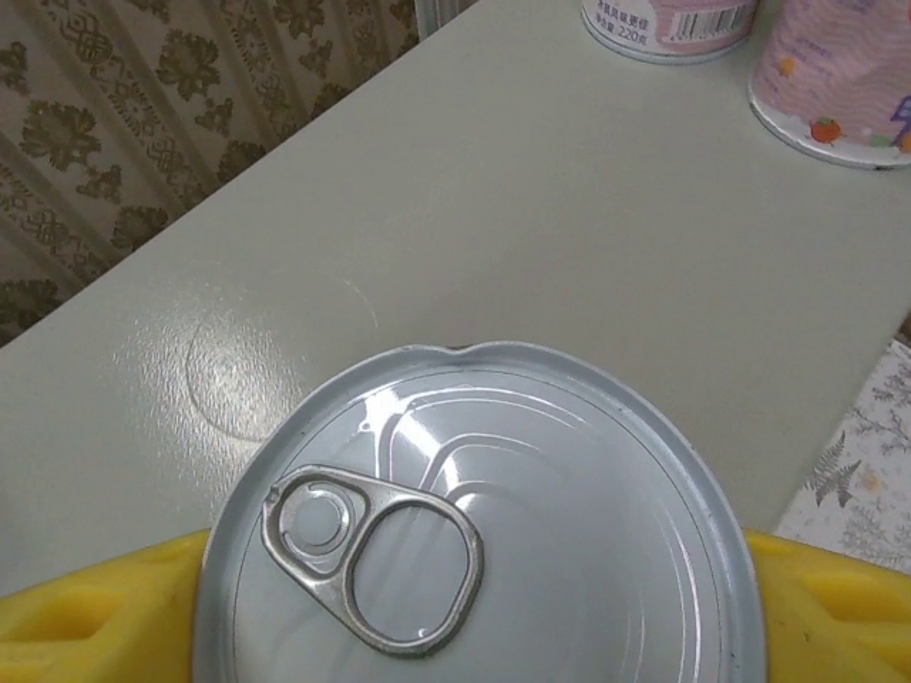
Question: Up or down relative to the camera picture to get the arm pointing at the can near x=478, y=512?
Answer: Up

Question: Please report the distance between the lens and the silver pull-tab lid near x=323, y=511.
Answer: 7.9 centimeters

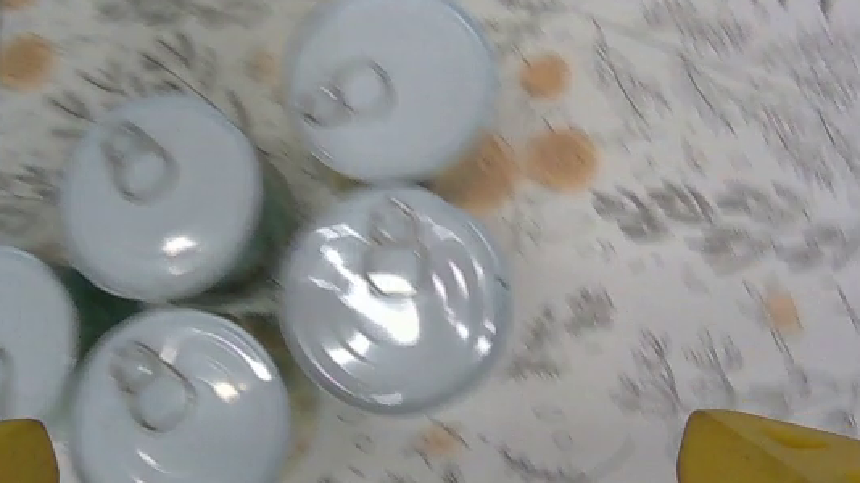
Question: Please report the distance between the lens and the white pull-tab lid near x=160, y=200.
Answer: 21.9 centimeters

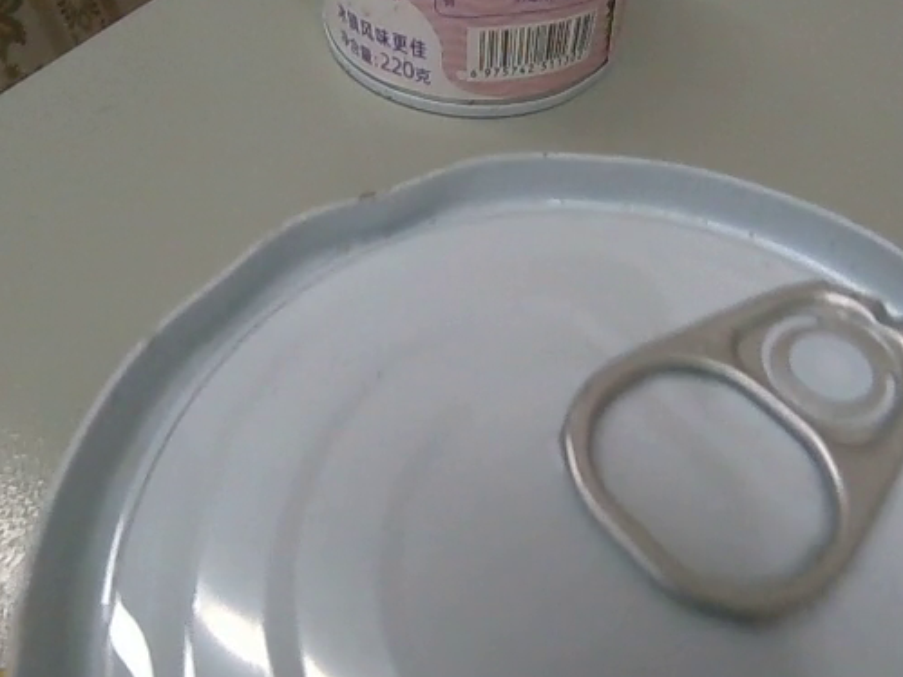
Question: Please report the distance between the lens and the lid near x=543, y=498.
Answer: 10.2 centimeters

